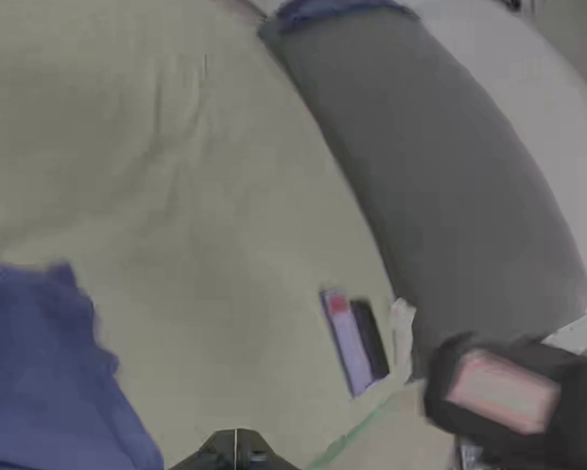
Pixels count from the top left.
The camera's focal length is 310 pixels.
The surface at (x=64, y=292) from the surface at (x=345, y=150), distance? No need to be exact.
34 inches
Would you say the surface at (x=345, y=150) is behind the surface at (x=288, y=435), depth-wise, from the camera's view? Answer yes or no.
yes
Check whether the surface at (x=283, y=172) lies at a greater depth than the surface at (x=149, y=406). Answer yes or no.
yes
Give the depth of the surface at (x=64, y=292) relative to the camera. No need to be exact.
6 inches
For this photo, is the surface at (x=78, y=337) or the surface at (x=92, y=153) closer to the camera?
the surface at (x=78, y=337)
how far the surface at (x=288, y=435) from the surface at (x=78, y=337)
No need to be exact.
9 inches
